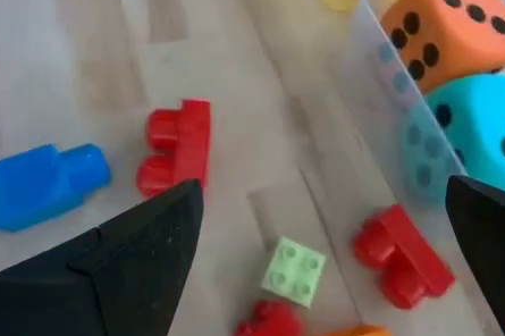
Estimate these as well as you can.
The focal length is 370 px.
Q: Is the measured width of the light green block at pixel x=292, y=277 below 50 mm?
A: Yep.
Q: In camera terms, the target is the red two-stud block at pixel x=393, y=250: what left/right, up/down and forward/back move should the light green block at pixel x=292, y=277 make to get there?
A: 66 mm to the right, 9 mm up, 22 mm forward.
Q: Is the red two-stud block at pixel x=393, y=250 less than 20 mm wide?
A: Nope.
